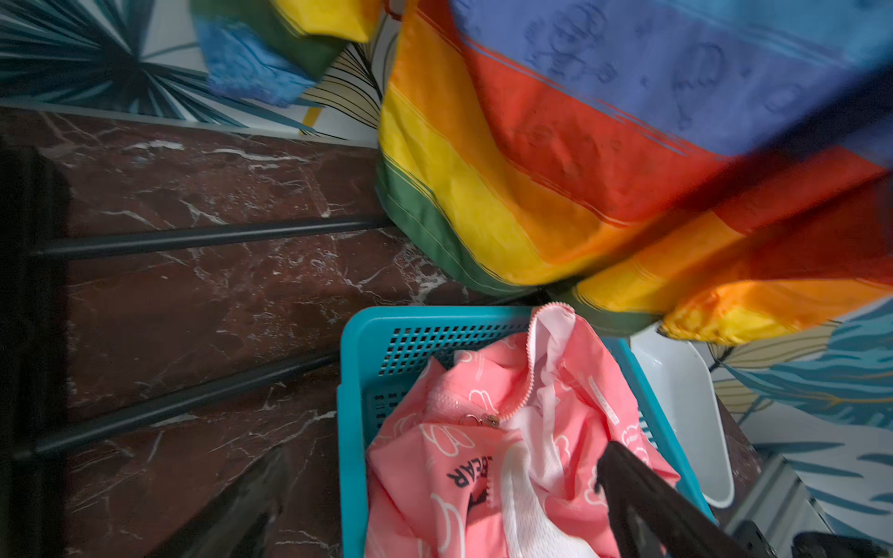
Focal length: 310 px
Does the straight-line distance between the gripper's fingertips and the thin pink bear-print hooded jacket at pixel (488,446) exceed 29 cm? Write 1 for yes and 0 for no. 0
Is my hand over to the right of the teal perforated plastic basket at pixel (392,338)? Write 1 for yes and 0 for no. 1
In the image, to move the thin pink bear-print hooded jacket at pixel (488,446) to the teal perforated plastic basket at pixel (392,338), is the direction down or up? up
